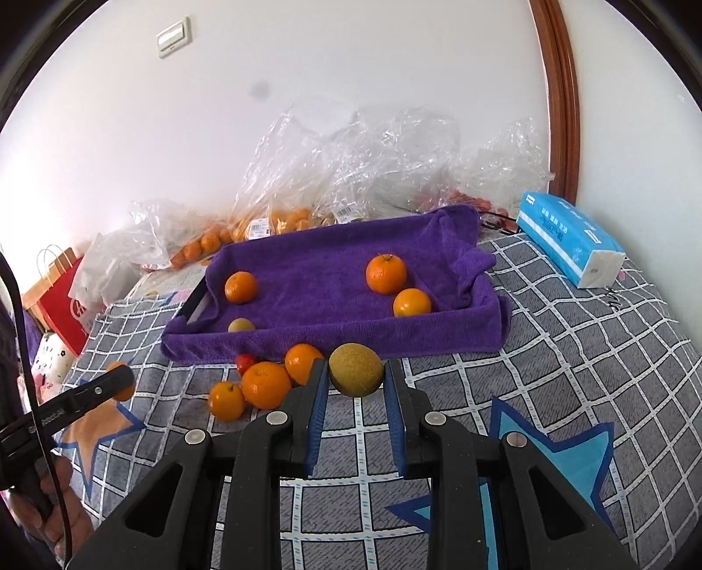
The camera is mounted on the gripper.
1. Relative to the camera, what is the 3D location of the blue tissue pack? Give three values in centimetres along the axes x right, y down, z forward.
(24.5, -5.8, 21.8)
